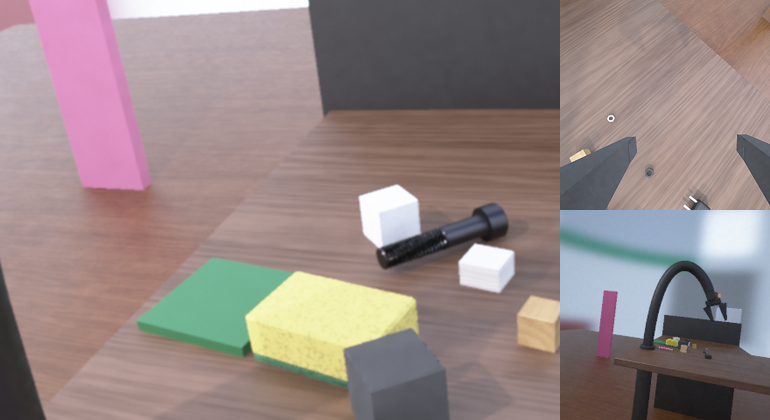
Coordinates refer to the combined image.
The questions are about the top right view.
- gripper advance to level with the nut at 651,175: 5.8 inches
- gripper advance to level with the charger: 4.9 inches
- sideways offset of the nut at 651,175 from fingertips: 2.7 inches to the left
- the charger alignment move from the gripper axis: 1.0 inches to the right / 7.4 inches down
- EE vertical move in image to aim at the nut at 651,175: Down
